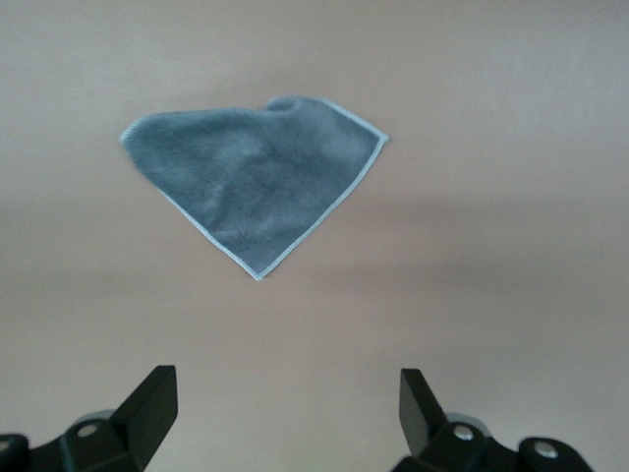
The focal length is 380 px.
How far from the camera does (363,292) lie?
19.83 inches

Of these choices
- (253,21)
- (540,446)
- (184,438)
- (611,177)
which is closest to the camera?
(540,446)

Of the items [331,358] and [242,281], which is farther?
[331,358]

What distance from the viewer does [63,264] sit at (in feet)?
1.565

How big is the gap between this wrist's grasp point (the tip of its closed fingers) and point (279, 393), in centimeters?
41.5

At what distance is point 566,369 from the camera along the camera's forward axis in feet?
1.797

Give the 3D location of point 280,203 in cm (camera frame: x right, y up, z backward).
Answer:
(-4.4, 4.2, -46.5)

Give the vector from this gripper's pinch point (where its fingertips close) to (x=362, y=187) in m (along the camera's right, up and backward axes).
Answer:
(0.066, 0.121, -0.301)

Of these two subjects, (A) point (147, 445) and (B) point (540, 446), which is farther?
(A) point (147, 445)

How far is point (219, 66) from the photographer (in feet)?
1.382

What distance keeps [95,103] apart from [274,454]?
1.756 ft

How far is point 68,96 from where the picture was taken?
423 millimetres

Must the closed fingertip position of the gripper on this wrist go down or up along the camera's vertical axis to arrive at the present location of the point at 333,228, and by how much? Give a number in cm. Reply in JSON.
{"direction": "up", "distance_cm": 7.1}

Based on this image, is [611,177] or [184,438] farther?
[184,438]

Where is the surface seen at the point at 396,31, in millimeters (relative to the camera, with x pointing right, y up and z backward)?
(88, 227, -418)

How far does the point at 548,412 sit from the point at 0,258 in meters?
0.789

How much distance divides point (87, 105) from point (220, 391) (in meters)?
0.404

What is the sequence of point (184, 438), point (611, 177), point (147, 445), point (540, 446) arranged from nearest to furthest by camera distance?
point (540, 446)
point (147, 445)
point (611, 177)
point (184, 438)

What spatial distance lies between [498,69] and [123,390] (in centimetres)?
63.9

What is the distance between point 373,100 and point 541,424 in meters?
0.538

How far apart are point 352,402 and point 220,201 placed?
342 millimetres

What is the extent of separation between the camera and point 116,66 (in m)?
0.417

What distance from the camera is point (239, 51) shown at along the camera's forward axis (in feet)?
1.371

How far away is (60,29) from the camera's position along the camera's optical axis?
40.5 centimetres

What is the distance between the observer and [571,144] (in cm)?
45.9

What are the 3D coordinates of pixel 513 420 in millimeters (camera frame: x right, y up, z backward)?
(297, -276, -569)

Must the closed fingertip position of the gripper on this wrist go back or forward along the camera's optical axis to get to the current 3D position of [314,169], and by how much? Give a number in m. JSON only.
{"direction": "forward", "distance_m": 0.288}
